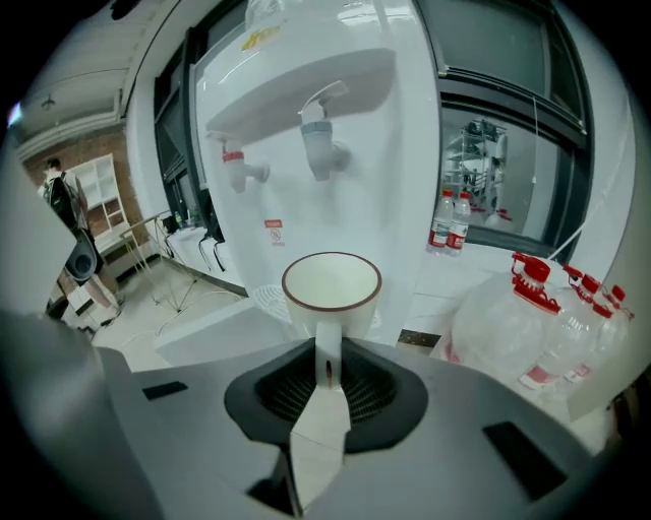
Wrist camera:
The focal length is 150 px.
From the camera, how far is point (243,141)?
(A) 0.08 m (B) 0.04 m (C) 0.18 m
-> C
distance camera point (276,217)
(A) 0.37 m (B) 0.09 m (C) 0.14 m (D) 0.23 m
-> D
I want to know how far point (410,212) is from the camera.
(A) 0.25 m (B) 0.14 m
-> B
Give the 3D distance separating point (410,212) and point (398,311).
(A) 0.14 m (B) 0.06 m (C) 0.09 m
-> A
What depth would a depth sensor at the camera report for point (283,159)?
(A) 0.33 m (B) 0.18 m
-> B
Is point (445,231) less than 0.3 m away from where the picture was taken?
(A) No (B) Yes
-> A
